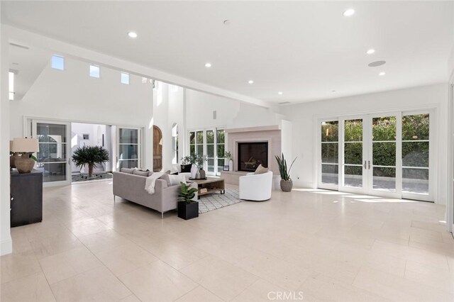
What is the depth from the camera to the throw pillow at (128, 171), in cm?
548.0
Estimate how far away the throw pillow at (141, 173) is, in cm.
504.5
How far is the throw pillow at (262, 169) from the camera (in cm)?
605.7
